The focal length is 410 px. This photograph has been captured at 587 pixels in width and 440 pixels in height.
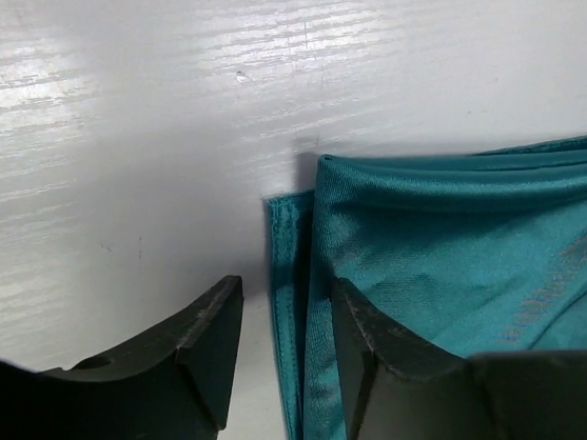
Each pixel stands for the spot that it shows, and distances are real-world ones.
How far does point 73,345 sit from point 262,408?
0.08 metres

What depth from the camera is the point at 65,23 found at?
11.0 cm

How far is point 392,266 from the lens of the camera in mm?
173

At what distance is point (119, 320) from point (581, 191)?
0.21 m

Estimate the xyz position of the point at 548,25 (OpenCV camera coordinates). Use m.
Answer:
(0.100, -0.076, 0.162)

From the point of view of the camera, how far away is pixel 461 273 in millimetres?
189

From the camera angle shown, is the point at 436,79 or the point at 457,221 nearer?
the point at 436,79

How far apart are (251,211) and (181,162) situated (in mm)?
29

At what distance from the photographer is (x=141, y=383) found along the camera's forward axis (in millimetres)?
70

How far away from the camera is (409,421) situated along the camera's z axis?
0.06m

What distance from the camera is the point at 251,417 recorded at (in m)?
0.18

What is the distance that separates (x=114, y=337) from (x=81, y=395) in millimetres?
99

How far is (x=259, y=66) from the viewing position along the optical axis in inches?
5.12

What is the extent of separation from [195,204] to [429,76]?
0.314 ft

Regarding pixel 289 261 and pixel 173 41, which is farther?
pixel 289 261

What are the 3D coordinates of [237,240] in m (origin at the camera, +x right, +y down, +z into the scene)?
(-0.020, 0.007, 0.147)

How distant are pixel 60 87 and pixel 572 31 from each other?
0.19 metres

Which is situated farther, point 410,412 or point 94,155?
point 94,155

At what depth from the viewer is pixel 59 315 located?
5.27 inches

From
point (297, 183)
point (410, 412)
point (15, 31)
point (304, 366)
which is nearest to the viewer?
point (410, 412)

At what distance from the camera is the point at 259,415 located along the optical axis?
17.7 cm

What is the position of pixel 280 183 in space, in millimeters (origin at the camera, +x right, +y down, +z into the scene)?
(-4, -13, 145)

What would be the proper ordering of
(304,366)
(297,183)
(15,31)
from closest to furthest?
(15,31) < (297,183) < (304,366)
